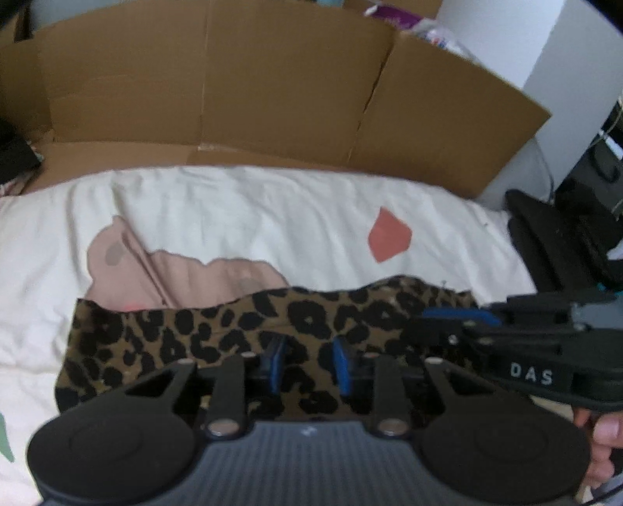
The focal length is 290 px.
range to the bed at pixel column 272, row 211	281 millimeters.
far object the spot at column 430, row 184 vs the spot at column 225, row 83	The spot at column 430, row 184.
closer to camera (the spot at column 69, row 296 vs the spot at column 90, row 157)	The spot at column 69, row 296.
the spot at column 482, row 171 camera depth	326 millimeters.
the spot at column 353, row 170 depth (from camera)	366 millimeters.
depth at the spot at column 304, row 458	50 millimeters.
